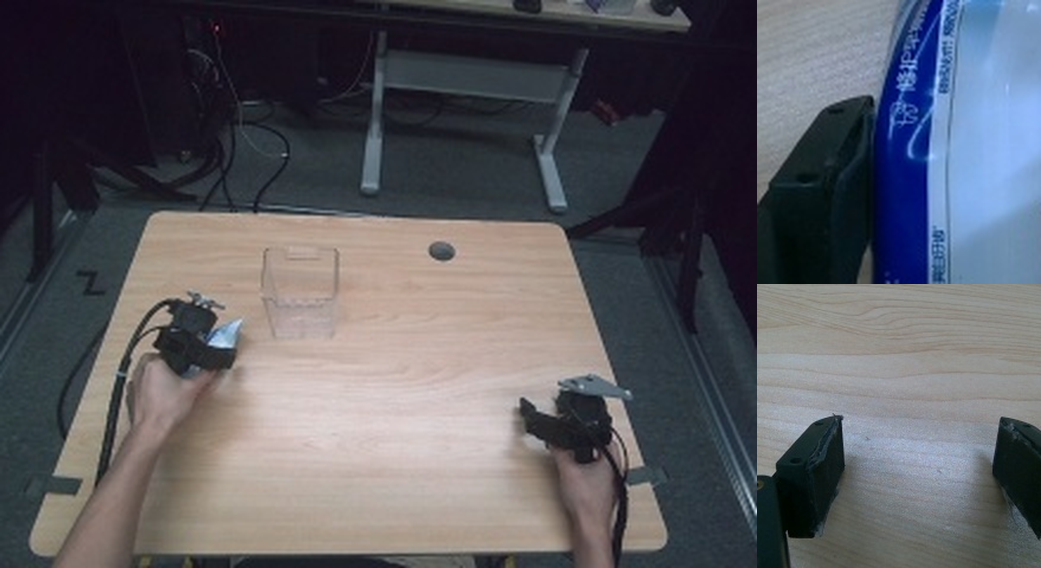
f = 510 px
How far does the spot at (891,261) lie from the point of view of this shot? Use cm. Roughly is fine. Spell it out.
=> nine centimetres
At what distance from the camera does the toothpaste tube seen at (988,178) appear? Use cm. Roughly is fine. Spell it out.
=> nine centimetres
What's the depth to the spot at (800,250)? Use cm. Roughly is fine. Spell it out.
=> seven centimetres
